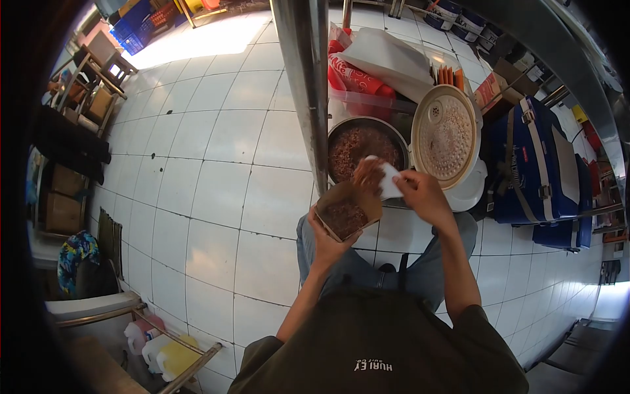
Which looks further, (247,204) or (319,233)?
(247,204)

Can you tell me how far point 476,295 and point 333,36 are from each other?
2.554 ft

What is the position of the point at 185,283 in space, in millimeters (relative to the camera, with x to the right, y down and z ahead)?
(-782, 450, 742)

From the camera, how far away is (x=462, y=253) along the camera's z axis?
30.7 centimetres

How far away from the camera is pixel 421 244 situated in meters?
0.868

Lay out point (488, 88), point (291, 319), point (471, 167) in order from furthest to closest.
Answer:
point (488, 88)
point (291, 319)
point (471, 167)

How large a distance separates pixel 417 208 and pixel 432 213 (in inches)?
1.16

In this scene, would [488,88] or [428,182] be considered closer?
[428,182]

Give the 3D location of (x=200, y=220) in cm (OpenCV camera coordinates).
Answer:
(-66.7, 12.3, 81.5)

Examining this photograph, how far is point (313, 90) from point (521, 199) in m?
0.866

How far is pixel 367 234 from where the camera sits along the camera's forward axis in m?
0.837

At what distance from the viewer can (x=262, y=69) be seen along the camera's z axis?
1.002 m

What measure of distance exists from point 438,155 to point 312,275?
16.41 inches

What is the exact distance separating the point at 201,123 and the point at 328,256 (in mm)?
1052

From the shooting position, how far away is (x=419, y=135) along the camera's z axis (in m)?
0.516

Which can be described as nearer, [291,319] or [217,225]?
[291,319]

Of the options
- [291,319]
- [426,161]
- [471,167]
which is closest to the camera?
[471,167]

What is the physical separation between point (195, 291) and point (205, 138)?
2.628 ft

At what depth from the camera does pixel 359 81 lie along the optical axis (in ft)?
1.508

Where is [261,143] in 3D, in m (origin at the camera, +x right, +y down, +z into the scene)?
(-0.362, -0.250, 0.894)

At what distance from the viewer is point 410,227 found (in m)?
0.860

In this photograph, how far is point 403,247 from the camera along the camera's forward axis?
0.847m

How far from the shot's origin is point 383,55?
48.1 cm
